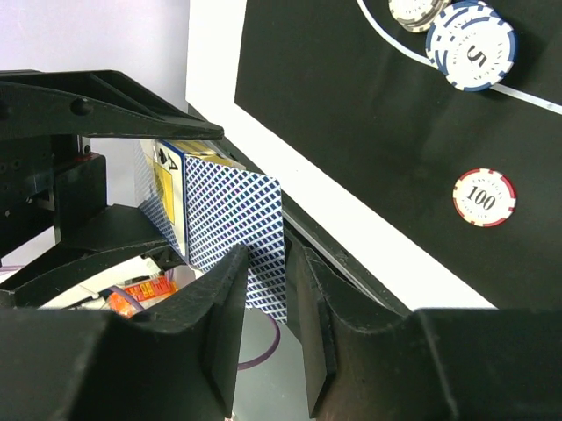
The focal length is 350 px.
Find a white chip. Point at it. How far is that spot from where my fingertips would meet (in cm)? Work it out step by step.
Where the fingertips would meet: at (272, 252), depth ~ 14.9 cm
White chip: at (485, 197), depth ~ 23.0 cm
Forward = object depth - fingertip depth = 23.0 - 14.9 = 8.1 cm
Right of the fingertips ~ 14.1 cm
Down from the fingertips ~ -2.6 cm
Total distance = sqrt(forward**2 + right**2 + down**2) = sqrt(8.1**2 + 14.1**2 + (-2.6)**2) = 16.5 cm
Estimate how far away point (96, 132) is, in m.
0.170
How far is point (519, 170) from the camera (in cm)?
21.4
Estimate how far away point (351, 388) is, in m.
0.058
